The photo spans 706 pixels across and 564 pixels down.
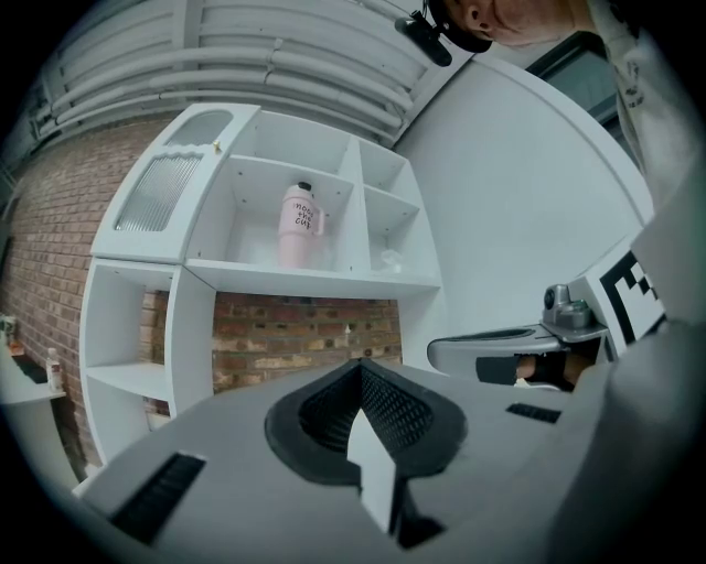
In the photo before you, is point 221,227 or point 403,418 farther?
point 221,227

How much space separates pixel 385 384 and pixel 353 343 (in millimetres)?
608

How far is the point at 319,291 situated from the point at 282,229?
0.199m

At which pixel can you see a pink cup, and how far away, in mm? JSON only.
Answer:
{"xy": [299, 226], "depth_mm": 387}

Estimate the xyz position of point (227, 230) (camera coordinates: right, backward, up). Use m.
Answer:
(-0.422, -0.457, 0.160)

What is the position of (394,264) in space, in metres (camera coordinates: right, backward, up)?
(0.112, -0.483, 0.042)

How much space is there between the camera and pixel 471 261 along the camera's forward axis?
2.351ft

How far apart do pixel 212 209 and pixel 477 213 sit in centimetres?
103.1

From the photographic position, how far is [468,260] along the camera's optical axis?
2.400ft

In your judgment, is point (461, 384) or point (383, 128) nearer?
point (461, 384)

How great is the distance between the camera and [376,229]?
731 millimetres

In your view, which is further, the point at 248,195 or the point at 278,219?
the point at 278,219

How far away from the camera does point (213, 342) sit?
0.433m

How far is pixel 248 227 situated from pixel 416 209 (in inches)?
24.87

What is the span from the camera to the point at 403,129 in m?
0.971

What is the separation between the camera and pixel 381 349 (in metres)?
0.697

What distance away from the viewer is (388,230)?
0.746 metres

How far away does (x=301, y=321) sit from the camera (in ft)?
1.926
